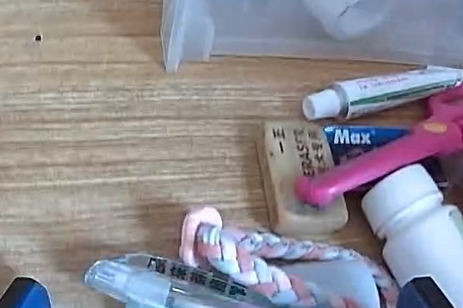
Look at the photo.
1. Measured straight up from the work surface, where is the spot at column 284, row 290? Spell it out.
twenty-one millimetres
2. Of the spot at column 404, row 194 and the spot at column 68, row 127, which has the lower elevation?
the spot at column 68, row 127
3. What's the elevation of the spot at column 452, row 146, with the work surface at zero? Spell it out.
twenty-three millimetres
